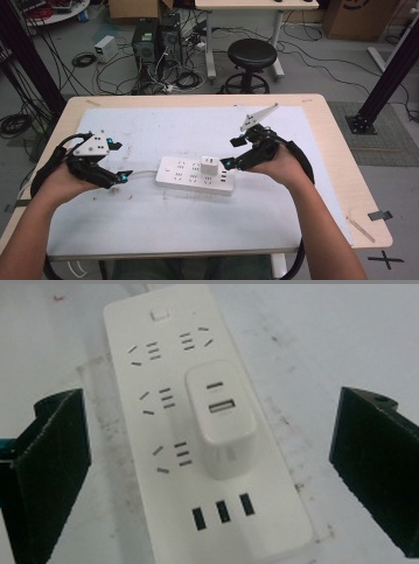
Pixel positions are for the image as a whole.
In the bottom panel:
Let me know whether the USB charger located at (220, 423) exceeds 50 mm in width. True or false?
False
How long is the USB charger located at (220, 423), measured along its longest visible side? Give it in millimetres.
63 mm
